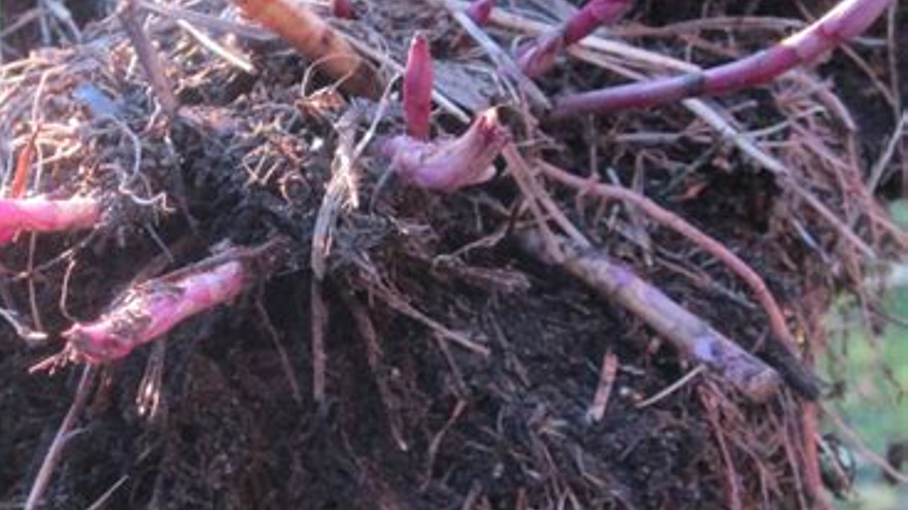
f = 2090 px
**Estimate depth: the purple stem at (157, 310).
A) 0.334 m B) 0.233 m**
A

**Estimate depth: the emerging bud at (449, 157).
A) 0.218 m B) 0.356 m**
B

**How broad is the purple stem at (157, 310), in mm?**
9 mm

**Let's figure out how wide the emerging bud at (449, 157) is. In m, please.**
0.008 m

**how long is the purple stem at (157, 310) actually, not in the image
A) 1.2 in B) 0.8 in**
A

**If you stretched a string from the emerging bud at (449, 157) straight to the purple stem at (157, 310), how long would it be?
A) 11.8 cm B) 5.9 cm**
B

